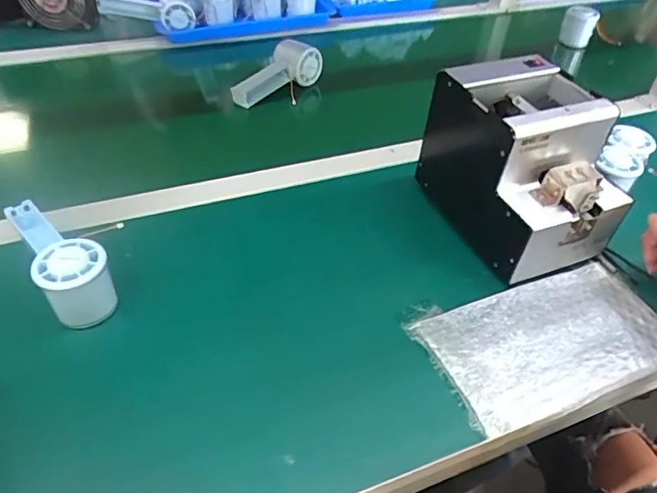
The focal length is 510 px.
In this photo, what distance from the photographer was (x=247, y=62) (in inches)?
37.55

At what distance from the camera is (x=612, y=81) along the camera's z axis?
1600 mm

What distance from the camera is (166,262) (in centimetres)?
52.1

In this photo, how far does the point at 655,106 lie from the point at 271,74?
0.59m

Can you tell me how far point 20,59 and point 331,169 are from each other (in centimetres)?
55.0

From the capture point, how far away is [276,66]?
754 millimetres

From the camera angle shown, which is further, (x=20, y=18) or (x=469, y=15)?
(x=469, y=15)

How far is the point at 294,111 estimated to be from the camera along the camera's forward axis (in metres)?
0.80

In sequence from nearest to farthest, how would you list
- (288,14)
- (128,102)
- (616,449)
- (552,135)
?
(552,135)
(616,449)
(288,14)
(128,102)

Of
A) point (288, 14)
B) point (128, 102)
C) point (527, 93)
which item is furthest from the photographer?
point (128, 102)

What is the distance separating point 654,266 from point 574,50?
0.62m

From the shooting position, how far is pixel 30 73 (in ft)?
2.74

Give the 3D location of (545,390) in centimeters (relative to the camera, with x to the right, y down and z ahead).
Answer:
(17.7, 11.7, 41.2)

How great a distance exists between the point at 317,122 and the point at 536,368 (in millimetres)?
558

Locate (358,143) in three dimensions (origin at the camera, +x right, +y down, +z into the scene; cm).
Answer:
(5.5, -18.9, 93.0)

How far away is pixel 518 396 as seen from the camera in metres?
0.41

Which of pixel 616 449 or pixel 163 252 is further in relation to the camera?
pixel 616 449

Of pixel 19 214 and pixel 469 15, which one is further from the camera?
pixel 469 15

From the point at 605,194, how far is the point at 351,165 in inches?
11.26

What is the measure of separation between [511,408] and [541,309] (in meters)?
0.12

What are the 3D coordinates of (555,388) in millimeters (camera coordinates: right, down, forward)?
(185, 116, 413)

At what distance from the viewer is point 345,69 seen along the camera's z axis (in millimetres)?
804

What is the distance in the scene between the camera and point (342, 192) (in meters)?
0.61
